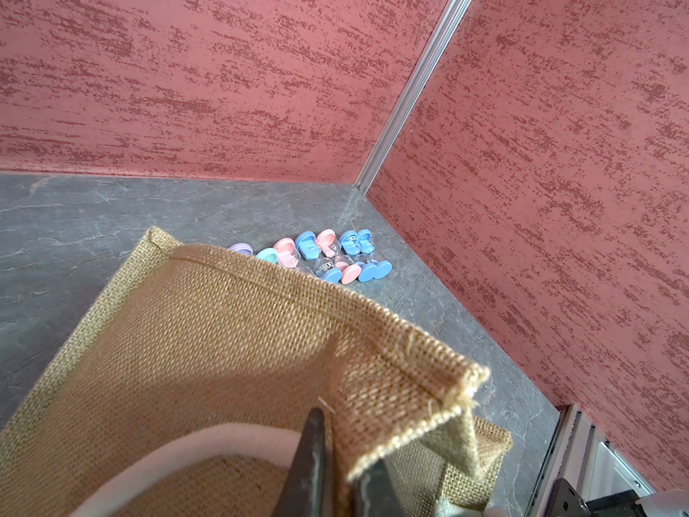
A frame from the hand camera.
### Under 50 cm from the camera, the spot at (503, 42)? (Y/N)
N

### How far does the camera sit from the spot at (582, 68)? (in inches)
~21.7 in

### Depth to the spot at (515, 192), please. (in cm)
~65.3 cm

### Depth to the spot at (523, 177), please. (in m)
~0.640 m

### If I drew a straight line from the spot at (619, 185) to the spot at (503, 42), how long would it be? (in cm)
~35.9 cm

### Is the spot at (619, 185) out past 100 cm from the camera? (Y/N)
N

